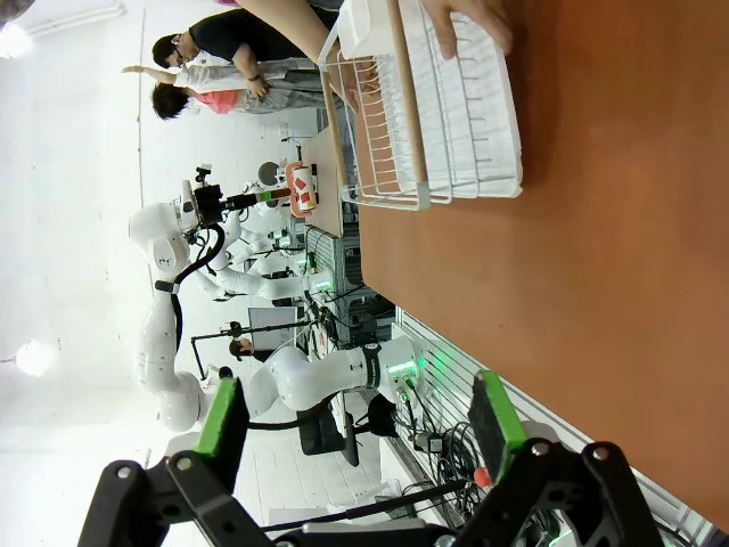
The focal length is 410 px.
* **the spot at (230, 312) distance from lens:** 350.6 centimetres.
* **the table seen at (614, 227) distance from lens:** 38.9 centimetres.
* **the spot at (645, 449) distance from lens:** 35.0 centimetres.
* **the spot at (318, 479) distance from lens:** 259.5 centimetres.
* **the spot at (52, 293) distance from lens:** 294.2 centimetres.
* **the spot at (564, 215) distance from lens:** 47.0 centimetres.
